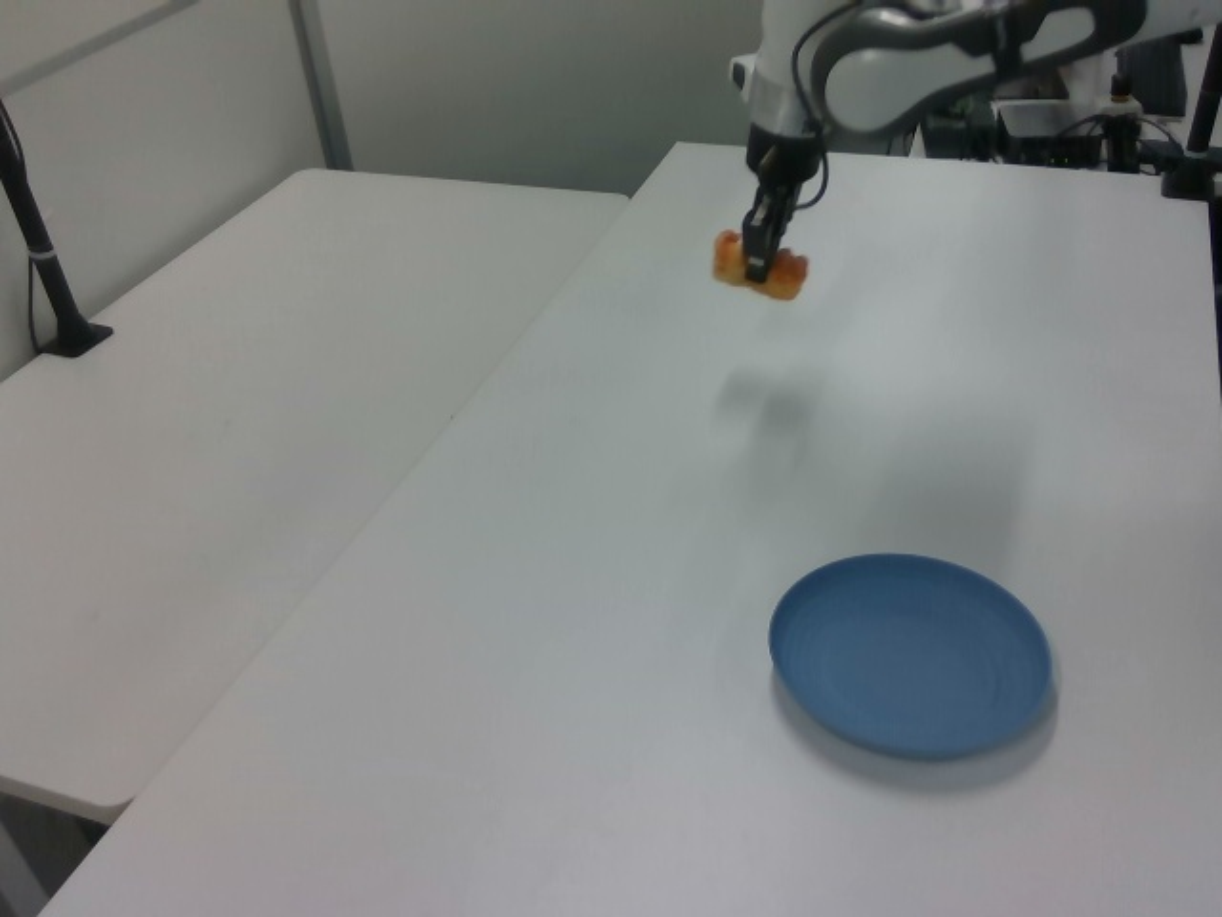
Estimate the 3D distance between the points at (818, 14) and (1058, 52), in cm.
21.9
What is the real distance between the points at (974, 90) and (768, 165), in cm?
24.8
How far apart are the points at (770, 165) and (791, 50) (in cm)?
12.0
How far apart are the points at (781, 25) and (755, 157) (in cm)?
14.0
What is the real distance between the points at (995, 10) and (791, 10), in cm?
19.5
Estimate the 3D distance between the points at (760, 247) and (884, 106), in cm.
26.3
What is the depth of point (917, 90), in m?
0.945
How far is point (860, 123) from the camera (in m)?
0.974
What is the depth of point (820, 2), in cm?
101.7
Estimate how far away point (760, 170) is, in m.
1.151
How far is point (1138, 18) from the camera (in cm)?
87.5
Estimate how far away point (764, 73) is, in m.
1.085
